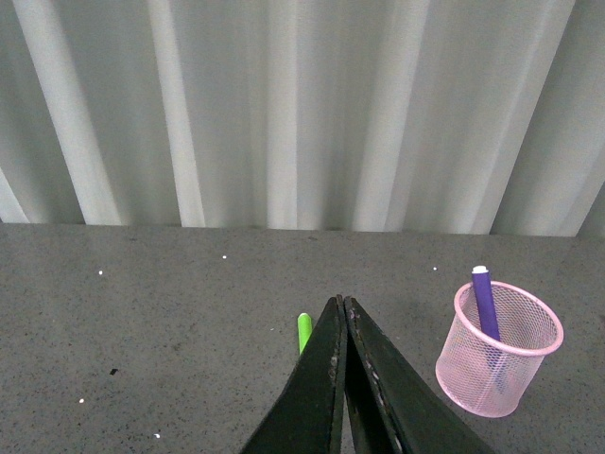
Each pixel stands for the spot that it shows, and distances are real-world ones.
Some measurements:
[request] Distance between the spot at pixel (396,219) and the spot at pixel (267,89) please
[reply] Approximately 29.6 centimetres
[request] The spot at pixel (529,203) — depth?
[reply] Approximately 65.4 centimetres
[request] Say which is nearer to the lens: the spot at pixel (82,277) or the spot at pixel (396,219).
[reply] The spot at pixel (82,277)
